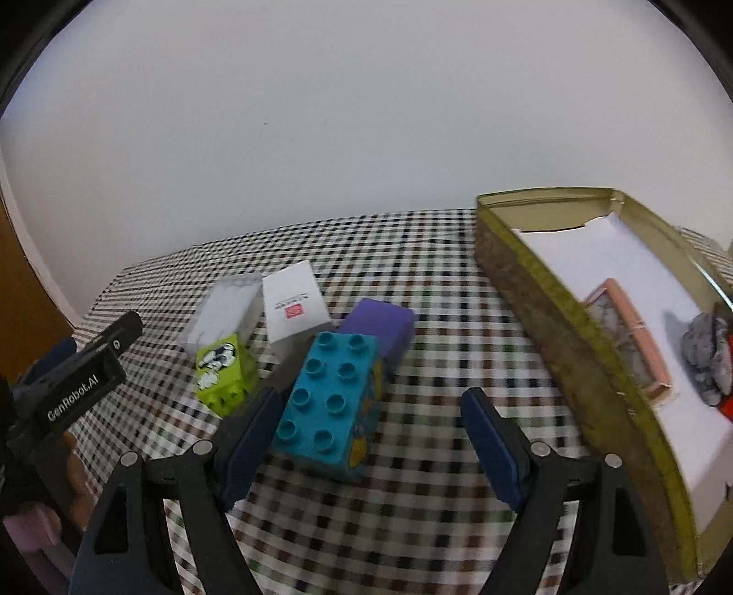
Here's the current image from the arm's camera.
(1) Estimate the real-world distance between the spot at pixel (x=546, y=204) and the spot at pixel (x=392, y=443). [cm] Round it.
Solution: 25 cm
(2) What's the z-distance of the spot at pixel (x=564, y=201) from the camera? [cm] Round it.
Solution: 22 cm
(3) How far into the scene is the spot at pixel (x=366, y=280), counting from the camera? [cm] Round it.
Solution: 24 cm
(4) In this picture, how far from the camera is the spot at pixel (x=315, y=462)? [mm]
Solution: 102 mm
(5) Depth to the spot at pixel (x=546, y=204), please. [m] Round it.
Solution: 0.22 m
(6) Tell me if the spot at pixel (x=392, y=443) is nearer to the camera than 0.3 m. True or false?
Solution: True
